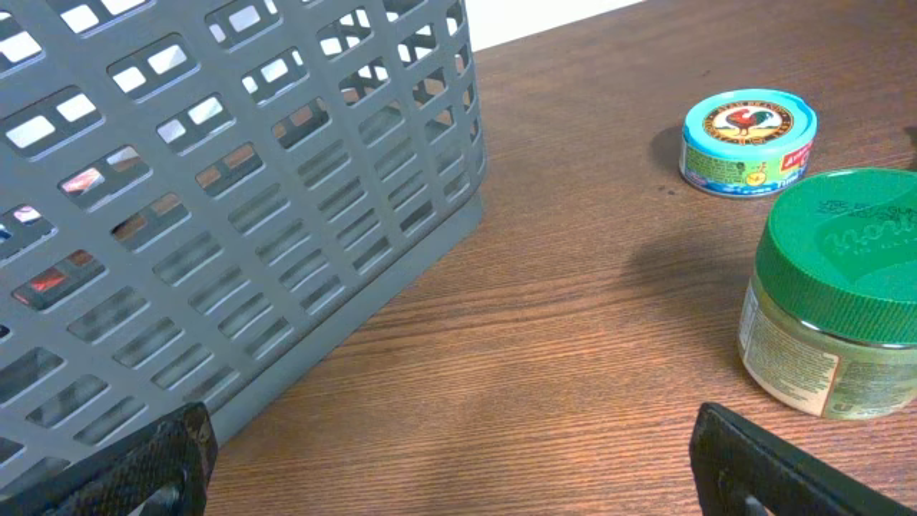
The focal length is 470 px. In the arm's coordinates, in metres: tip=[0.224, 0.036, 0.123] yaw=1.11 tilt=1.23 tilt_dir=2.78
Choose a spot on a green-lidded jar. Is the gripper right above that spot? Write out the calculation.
Green-lidded jar: at (828, 314)
Spot straight below the gripper: below the picture
Gap right in the picture ≈ 0.112 m
Gap up in the picture ≈ 0.055 m
Picture right, in the arm's axes = (cos(yaw), sin(yaw)) = (cos(1.11), sin(1.11)) = (0.445, 0.896)
Picture up, in the arm's axes = (-sin(yaw), cos(yaw)) = (-0.896, 0.445)
Move = gap right * picture right + gap up * picture up = 0.112 * (0.445, 0.896) + 0.055 * (-0.896, 0.445) = (0.001, 0.125) m
Goal = tip + move = (0.224, 0.036) + (0.001, 0.125) = (0.225, 0.161) m
Distance to move = sqrt(0.001^2 + 0.125^2) = 0.125 m
Lined up (within 0.02 m)? 0.125 >= 0.02, so no
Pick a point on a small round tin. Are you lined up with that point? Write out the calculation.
Small round tin: at (750, 126)
Spot straight below the gripper: below the picture
Gap right in the picture ≈ 0.161 m
Gap up in the picture ≈ 0.220 m
Picture right, in the arm's axes = (cos(yaw), sin(yaw)) = (cos(1.11), sin(1.11)) = (0.445, 0.896)
Picture up, in the arm's axes = (-sin(yaw), cos(yaw)) = (-0.896, 0.445)
Move = gap right * picture right + gap up * picture up = 0.161 * (0.445, 0.896) + 0.220 * (-0.896, 0.445) = (-0.125, 0.242) m
Goal = tip + move = (0.224, 0.036) + (-0.125, 0.242) = (0.099, 0.278) m
Distance to move = sqrt((-0.125)^2 + 0.242^2) = 0.272 m
Lined up (within 0.02 m)? 0.272 >= 0.02, so no
